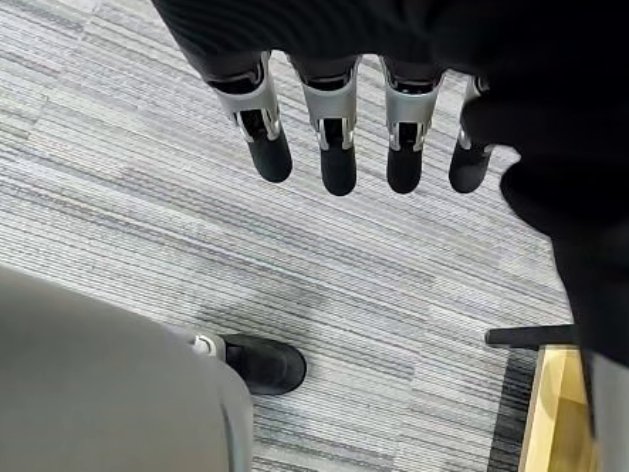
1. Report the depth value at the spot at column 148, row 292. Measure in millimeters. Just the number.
557
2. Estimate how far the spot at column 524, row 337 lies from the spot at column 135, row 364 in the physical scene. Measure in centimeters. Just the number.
49.9
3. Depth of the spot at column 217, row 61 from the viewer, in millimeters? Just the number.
114
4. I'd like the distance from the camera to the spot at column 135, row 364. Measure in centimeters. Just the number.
16.0
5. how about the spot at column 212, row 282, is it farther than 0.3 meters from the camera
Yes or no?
Yes
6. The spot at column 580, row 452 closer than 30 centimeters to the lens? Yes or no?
No
